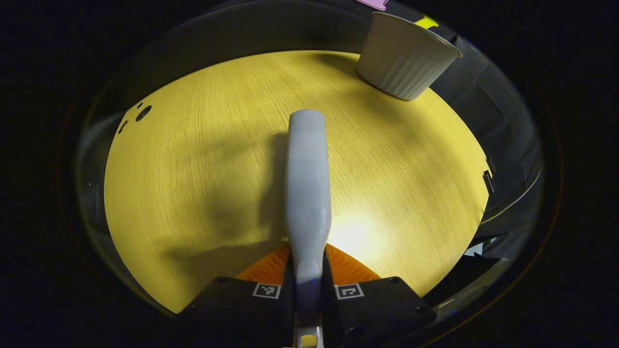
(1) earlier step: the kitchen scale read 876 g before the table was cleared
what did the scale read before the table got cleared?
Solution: 876 g
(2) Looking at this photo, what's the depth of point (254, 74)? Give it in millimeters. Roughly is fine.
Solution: about 220 mm
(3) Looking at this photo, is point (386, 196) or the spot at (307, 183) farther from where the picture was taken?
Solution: point (386, 196)
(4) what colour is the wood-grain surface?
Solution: the wood-grain surface is yellow.
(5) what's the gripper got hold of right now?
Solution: it seems to be holding a long, smooth, pale grey object that looks like a handle.
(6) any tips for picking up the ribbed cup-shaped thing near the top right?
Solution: grip the sides gently, don't squeeze
